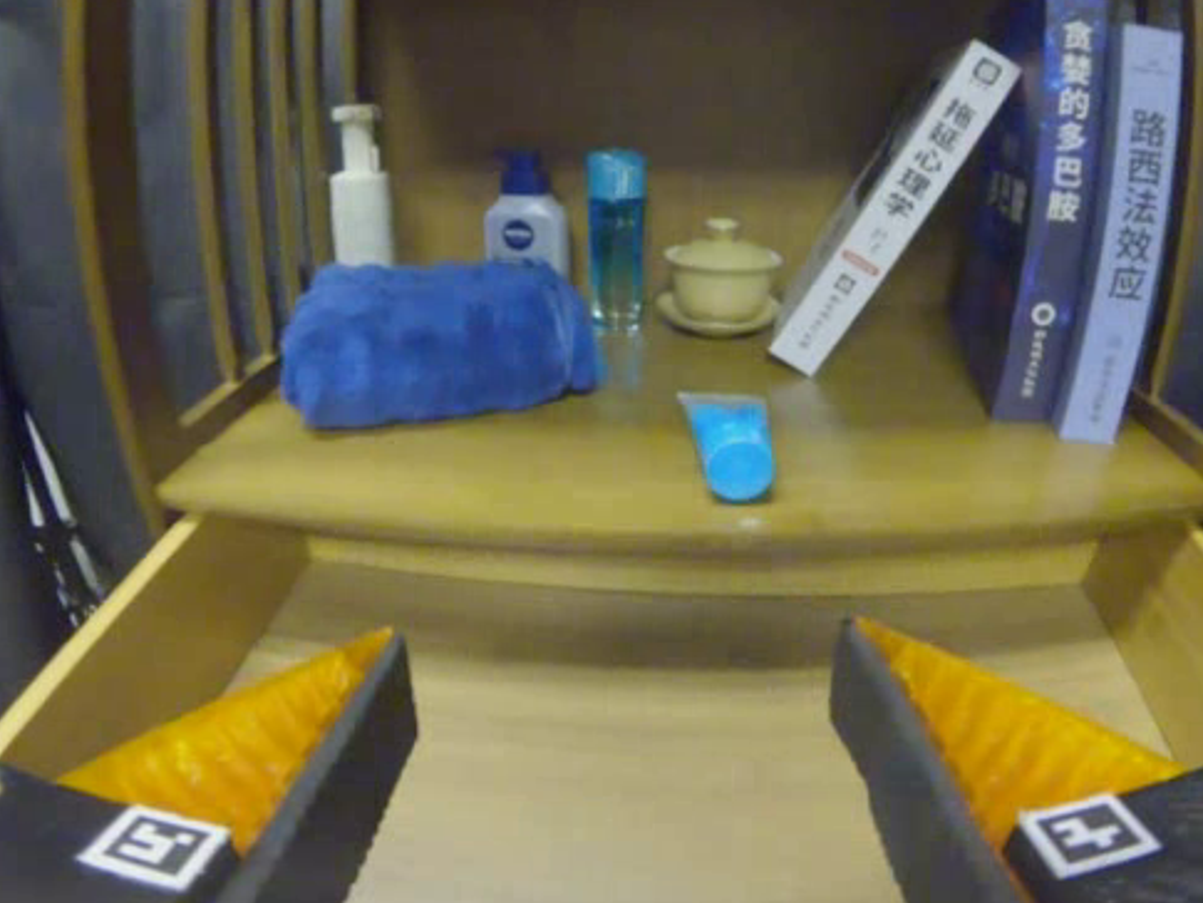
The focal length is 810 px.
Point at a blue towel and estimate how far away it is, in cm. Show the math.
Location: (420, 346)
Endpoints: (283, 348), (595, 342)
Size in the image = sqrt((595 - 283)**2 + (348 - 342)**2) = 312 px
Physical size ~ 17.1 cm
Distance from the camera = focal length * physical size / size in the image = 810 * 17.1 / 312 = 44.4 cm
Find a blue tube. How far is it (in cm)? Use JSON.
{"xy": [728, 420], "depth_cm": 37.9}
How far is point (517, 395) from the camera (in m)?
0.44
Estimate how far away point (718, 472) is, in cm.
34.7
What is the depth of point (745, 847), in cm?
28.4
